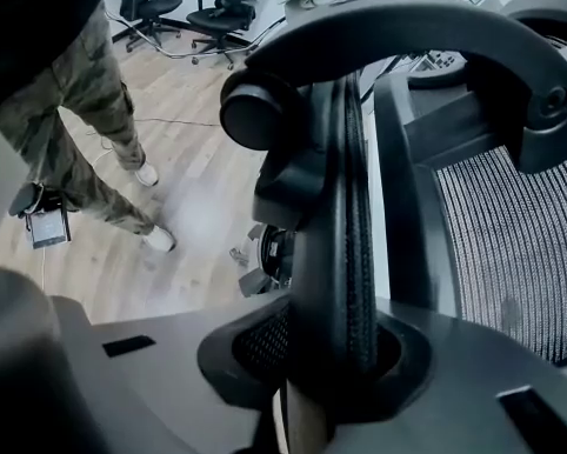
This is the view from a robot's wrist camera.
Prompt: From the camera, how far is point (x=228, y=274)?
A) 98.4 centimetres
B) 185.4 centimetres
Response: A) 98.4 centimetres

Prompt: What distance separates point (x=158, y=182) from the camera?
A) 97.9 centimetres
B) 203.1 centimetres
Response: A) 97.9 centimetres

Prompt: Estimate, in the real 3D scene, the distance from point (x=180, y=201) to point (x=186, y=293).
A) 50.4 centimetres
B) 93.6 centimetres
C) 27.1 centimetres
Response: A) 50.4 centimetres

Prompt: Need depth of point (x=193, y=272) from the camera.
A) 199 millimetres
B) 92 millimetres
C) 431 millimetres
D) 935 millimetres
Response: D) 935 millimetres

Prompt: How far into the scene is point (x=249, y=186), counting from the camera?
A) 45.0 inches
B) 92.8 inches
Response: A) 45.0 inches

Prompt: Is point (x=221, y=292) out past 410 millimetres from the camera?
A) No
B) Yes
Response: B) Yes

